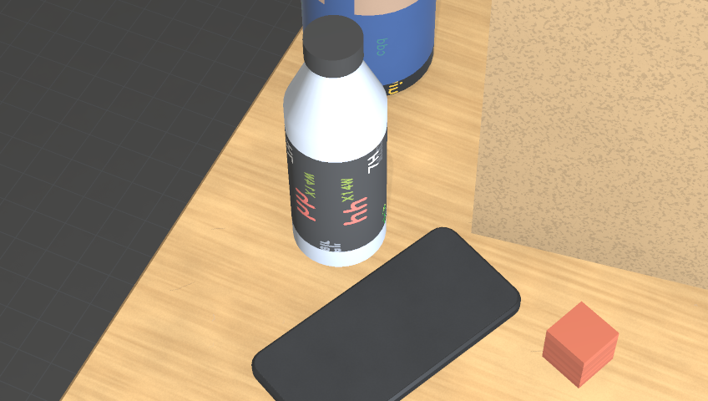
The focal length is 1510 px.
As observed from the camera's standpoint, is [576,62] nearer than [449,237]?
Yes

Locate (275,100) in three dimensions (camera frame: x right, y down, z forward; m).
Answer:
(-0.048, -0.061, 0.925)

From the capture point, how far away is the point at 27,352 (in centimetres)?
164.8

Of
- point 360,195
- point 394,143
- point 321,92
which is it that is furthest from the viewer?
point 394,143

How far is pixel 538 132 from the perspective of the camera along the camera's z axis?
2.548ft

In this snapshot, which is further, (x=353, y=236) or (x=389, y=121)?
(x=389, y=121)

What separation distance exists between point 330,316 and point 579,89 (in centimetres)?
18.9

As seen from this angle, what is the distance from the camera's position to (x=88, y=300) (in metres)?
1.687

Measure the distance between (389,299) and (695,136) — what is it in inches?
7.58

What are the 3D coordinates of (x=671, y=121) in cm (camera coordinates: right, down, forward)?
(15.6, -3.9, 74.0)

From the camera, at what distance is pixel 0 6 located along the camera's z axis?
195.2 cm

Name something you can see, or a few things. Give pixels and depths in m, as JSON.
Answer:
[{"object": "bottle", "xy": [336, 146], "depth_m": 0.764}]

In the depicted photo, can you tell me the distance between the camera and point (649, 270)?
33.19 inches

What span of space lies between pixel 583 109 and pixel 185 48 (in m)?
1.208

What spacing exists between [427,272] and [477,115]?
0.407 feet

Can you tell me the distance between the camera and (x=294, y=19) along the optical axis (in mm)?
1932

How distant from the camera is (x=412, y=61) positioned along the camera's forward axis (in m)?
0.905

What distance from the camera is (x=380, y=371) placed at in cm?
80.4
